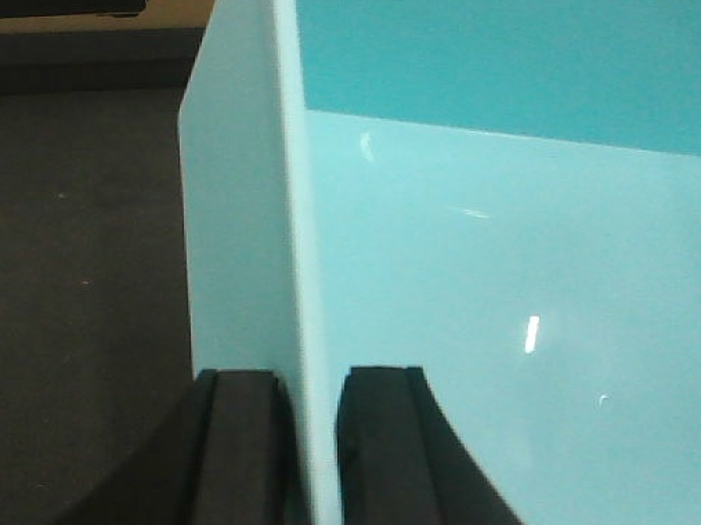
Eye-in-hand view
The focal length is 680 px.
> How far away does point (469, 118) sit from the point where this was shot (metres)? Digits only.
0.248
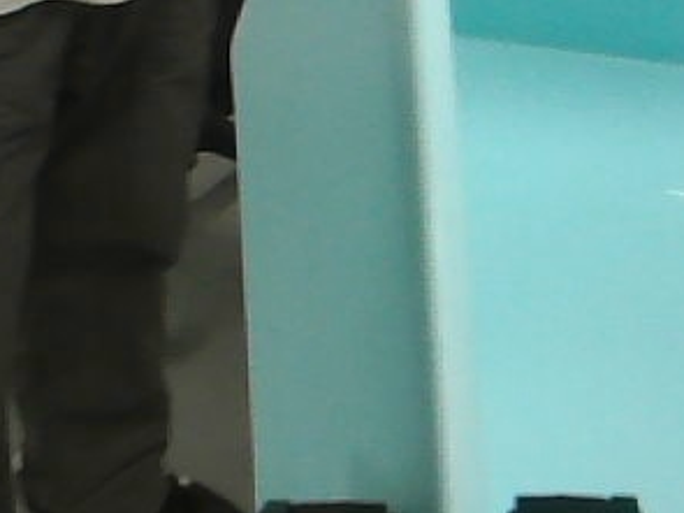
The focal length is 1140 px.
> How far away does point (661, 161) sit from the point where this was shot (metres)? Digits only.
0.235
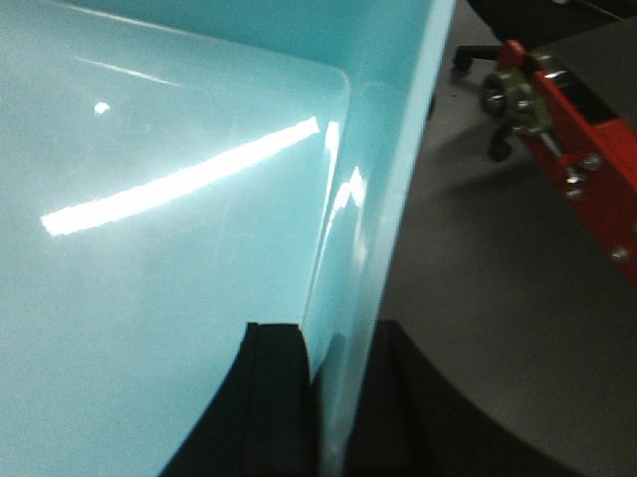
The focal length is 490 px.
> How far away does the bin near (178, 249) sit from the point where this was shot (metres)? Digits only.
0.203
